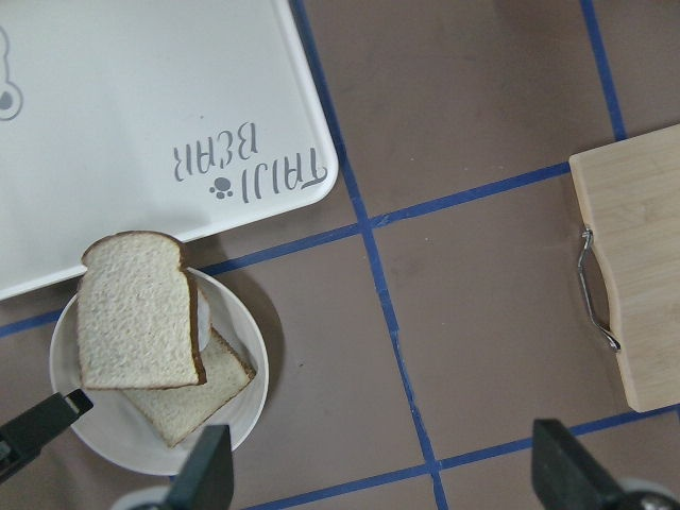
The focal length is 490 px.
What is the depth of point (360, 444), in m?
0.473
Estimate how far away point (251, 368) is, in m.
0.460
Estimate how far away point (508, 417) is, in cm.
46.4
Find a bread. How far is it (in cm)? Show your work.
Position in the image: (138, 294)
Opposite edges: (129, 231), (143, 387)
Size in pixels = √((143 − 129)² + (387 − 231)²) = 157 px
Physical size ≈ 13.2 cm
Distance = focal length × physical size ÷ size in pixels = 490 × 13.2 ÷ 157 = 41.2 cm
